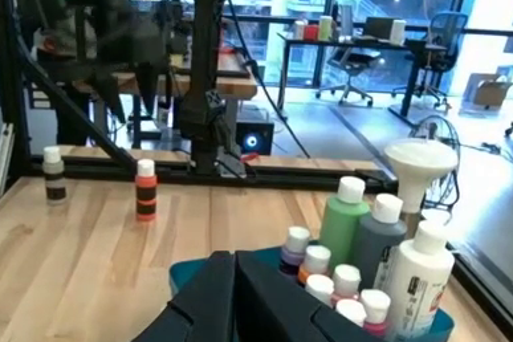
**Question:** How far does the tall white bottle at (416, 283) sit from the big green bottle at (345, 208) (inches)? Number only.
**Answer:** 4.5

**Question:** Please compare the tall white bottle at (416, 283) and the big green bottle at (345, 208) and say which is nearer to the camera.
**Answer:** tall white bottle

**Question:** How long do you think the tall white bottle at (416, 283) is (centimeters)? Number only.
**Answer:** 11.7

